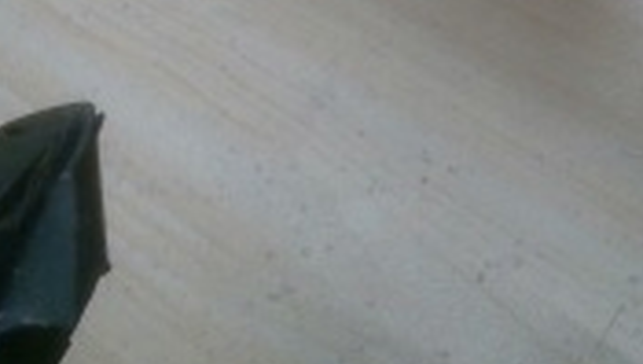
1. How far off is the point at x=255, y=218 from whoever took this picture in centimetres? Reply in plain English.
It's about 14.6 cm away.
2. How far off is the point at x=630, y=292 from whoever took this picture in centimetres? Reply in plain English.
I'd estimate 13.5 cm.
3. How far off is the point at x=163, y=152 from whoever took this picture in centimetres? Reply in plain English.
I'd estimate 15.4 cm.
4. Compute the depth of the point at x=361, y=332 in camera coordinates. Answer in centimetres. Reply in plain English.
About 13.5 cm.
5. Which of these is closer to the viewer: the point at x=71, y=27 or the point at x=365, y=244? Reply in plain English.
The point at x=365, y=244 is in front.
